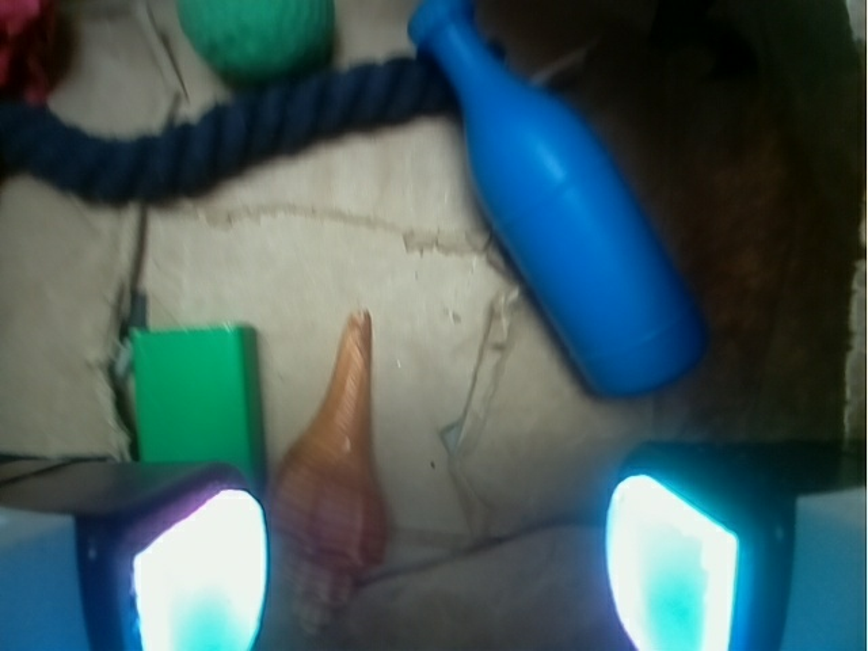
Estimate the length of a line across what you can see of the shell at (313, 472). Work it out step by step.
Actual size ≈ 2.8 cm
Edges: (275, 476), (375, 468)
Size in the image = sqrt((375 - 275)^2 + (476 - 468)^2) = 100 px
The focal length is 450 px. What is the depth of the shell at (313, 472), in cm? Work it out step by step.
Depth = focal length * actual size / size in the image = 450 * 2.8 / 100 = 12.6 cm
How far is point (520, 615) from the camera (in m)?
0.13
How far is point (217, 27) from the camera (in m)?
0.10
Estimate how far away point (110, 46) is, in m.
0.13
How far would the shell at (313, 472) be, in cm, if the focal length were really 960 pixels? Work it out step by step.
Depth = focal length * actual size / size in the image = 960 * 2.8 / 100 = 26.9 cm
